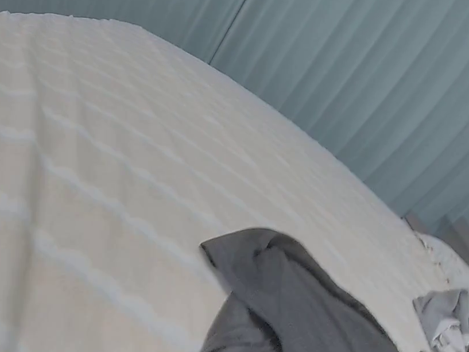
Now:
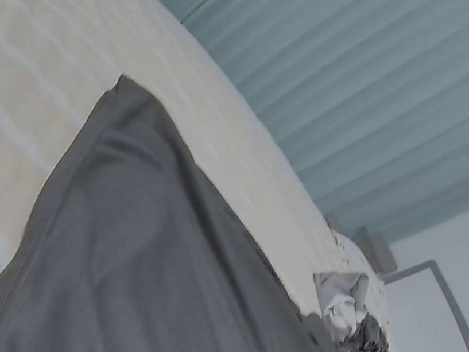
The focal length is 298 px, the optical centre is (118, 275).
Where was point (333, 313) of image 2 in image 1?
[440, 342]
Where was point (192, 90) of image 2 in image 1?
[252, 147]
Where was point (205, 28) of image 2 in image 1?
[235, 61]
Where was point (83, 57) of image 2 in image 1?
[152, 165]
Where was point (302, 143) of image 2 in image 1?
[362, 149]
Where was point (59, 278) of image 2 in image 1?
out of view
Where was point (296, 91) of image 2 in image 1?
[341, 98]
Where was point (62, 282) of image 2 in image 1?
out of view
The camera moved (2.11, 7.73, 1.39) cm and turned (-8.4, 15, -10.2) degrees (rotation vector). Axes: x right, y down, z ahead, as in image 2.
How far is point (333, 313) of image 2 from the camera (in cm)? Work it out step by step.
In image 1: (440, 342)
Lens distortion: too large to triangulate
Depth ≈ 54.8 cm
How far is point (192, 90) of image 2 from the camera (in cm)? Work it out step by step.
In image 1: (252, 147)
Lens distortion: too large to triangulate
Depth ≈ 52.2 cm
